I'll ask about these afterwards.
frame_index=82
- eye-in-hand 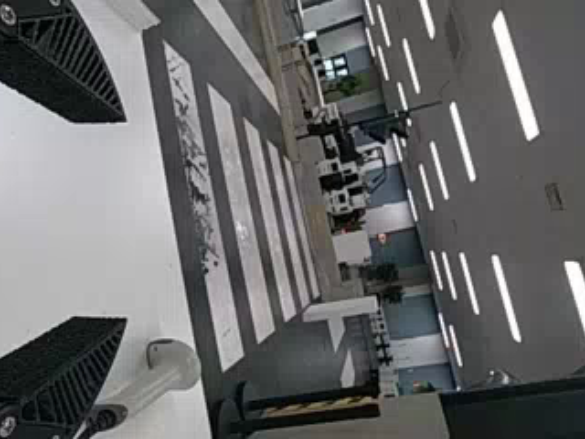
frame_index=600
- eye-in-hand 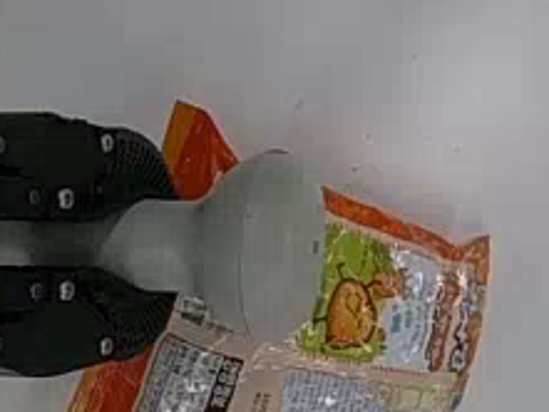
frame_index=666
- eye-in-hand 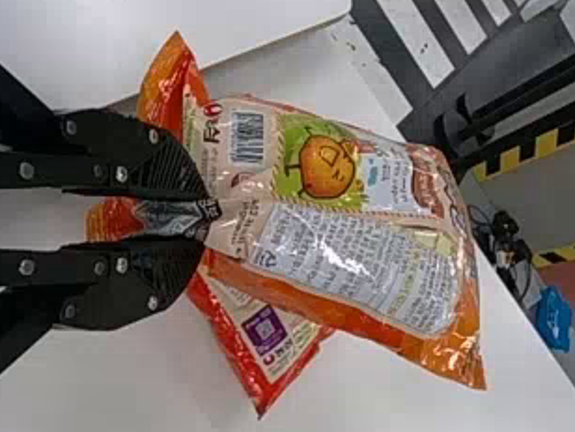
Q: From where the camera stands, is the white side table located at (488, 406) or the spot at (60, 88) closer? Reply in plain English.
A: Measured from the camera, the closer of the white side table located at (488, 406) and the spot at (60, 88) is the spot at (60, 88).
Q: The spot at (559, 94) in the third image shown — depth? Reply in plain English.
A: Looking through the camera, the spot at (559, 94) in the third image shown is about 2.22 m away.
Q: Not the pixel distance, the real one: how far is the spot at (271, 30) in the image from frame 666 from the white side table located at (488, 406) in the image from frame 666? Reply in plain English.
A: The distance of the spot at (271, 30) in the image from frame 666 from the white side table located at (488, 406) in the image from frame 666 is about 0.50 m.
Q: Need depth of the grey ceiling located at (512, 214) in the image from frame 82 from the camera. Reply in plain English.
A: Relative to the camera, the grey ceiling located at (512, 214) in the image from frame 82 sits at a depth of 4.88 m.
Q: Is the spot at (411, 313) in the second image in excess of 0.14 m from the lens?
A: yes
